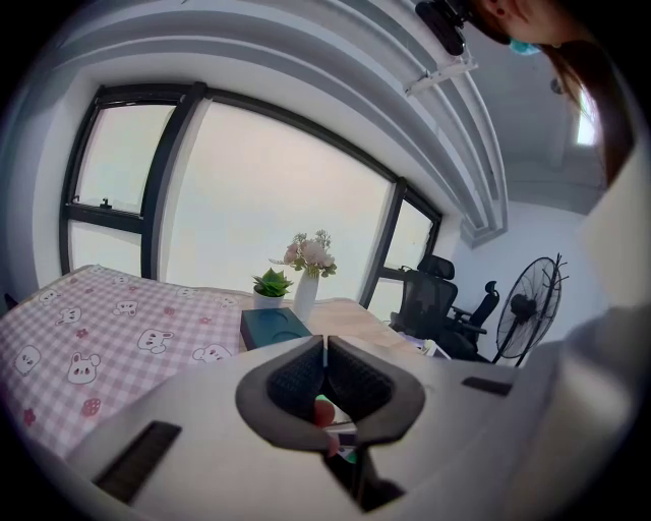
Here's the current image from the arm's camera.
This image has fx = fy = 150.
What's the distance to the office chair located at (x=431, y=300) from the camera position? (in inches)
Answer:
~45.0in.
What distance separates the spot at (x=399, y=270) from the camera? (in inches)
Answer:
~61.3in.
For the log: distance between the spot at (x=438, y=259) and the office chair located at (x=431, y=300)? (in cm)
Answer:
~36.3cm.
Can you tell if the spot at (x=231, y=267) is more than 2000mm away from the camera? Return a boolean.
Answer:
False
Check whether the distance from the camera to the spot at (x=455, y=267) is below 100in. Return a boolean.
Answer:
True
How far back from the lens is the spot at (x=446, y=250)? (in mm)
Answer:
~1564mm.
